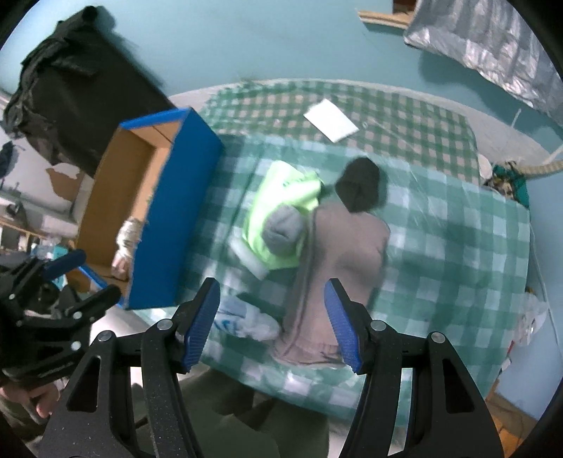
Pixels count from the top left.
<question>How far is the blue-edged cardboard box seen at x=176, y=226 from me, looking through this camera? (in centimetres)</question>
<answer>30.7 cm</answer>
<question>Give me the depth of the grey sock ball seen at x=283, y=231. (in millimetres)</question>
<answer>261 mm</answer>
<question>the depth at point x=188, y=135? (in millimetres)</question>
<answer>285 mm</answer>
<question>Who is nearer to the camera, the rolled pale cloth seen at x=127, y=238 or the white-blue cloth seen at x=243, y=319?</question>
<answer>The white-blue cloth</answer>
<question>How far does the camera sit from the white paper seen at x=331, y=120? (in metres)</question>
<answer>0.689 m</answer>
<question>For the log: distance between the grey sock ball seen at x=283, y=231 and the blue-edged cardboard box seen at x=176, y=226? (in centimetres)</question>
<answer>16.6 cm</answer>
